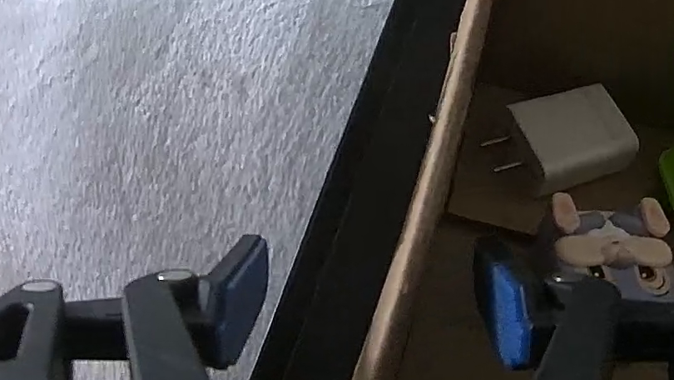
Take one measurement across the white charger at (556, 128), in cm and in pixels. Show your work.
Actual size: about 3.5 cm
Edge pixels: (548, 96), (573, 187)
Apparent size = sqrt((573 - 548)^2 + (187 - 96)^2) = 94 px
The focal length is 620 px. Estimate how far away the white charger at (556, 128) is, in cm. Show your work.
Distance from the camera = focal length * actual size / apparent size = 620 * 3.5 / 94 = 23.1 cm
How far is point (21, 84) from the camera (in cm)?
26.8
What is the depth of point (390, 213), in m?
0.22
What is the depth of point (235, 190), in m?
0.23
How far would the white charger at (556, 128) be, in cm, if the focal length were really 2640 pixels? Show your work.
Distance from the camera = focal length * actual size / apparent size = 2640 * 3.5 / 94 = 98.3 cm
